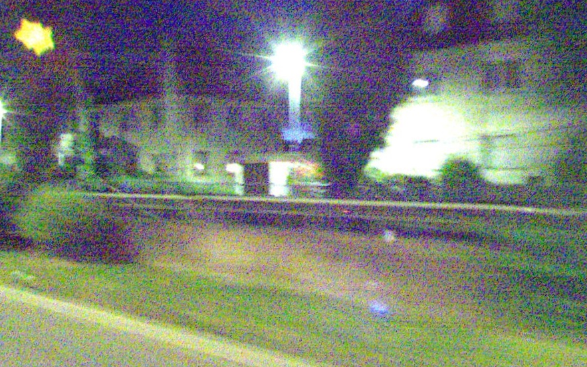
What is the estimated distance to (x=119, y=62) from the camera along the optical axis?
2235cm

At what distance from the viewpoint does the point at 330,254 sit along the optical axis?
7162 mm

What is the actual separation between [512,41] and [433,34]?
4325 mm

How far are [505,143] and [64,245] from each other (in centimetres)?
1965

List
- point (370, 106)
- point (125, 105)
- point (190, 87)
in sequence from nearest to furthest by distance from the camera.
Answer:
point (370, 106)
point (190, 87)
point (125, 105)

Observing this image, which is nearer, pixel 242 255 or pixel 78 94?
pixel 242 255

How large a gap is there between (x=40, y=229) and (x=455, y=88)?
20449 millimetres

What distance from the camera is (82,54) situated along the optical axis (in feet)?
40.0

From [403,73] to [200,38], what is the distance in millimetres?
28953

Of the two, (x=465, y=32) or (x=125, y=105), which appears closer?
(x=465, y=32)

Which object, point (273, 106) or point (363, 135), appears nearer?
point (363, 135)

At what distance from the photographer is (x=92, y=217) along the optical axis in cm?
987

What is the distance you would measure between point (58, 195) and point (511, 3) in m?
7.13

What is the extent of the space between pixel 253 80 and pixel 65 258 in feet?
117

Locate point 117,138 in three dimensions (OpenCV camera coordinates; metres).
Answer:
(-11.53, -2.89, 44.27)

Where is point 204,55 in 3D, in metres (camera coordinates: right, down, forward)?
(-5.74, -8.11, 43.12)

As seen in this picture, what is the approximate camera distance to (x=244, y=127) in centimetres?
4263

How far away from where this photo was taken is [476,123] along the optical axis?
2612cm

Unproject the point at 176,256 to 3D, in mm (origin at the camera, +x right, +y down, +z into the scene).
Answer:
(-1549, 939, 8983)

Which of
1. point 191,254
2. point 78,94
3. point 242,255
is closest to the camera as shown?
point 242,255

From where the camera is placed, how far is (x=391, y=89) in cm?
1734

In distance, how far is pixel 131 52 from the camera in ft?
73.6

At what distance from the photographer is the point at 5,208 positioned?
1166 centimetres
